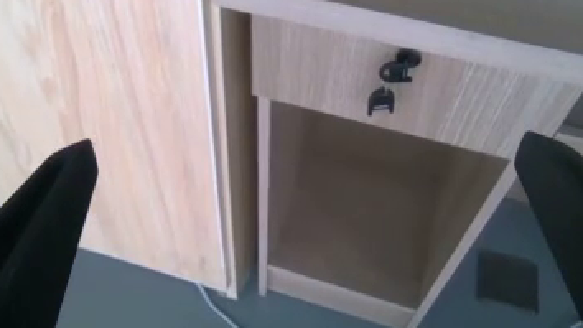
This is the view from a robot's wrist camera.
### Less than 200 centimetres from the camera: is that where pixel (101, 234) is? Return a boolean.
true

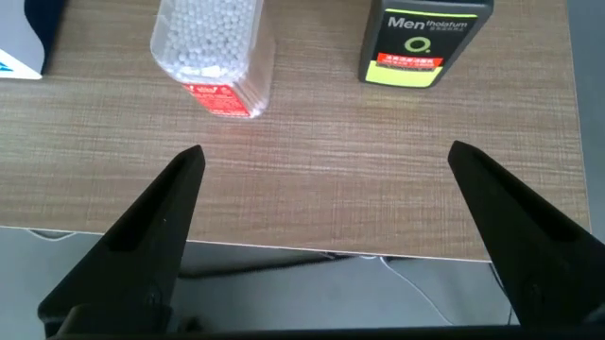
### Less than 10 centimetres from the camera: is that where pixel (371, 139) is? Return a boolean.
false

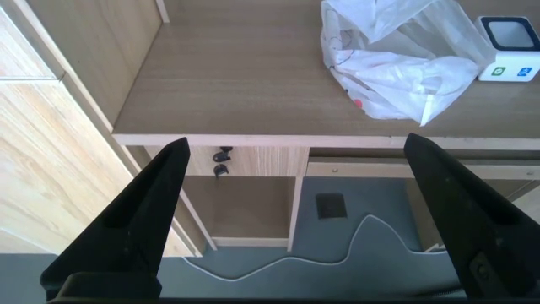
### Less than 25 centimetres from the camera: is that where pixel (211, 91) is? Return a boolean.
false

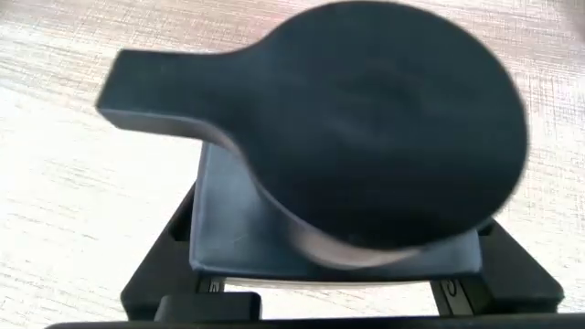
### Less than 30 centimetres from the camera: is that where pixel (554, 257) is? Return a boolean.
true

